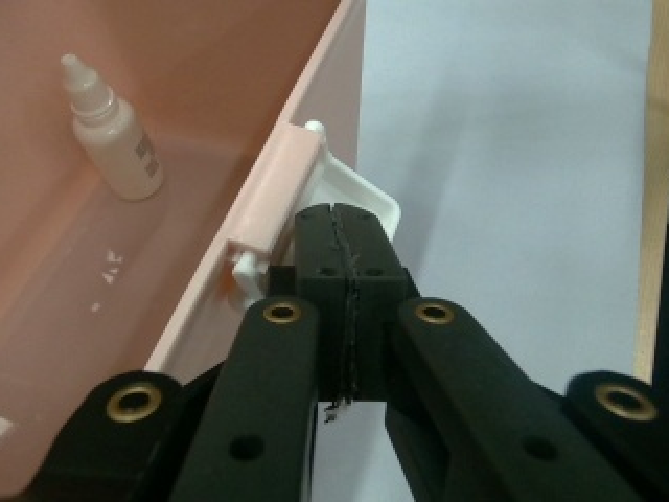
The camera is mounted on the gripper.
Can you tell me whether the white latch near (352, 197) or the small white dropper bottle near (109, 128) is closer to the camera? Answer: white latch
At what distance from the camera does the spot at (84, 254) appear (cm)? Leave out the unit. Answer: 23.3
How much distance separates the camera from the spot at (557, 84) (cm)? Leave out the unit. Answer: 28.7
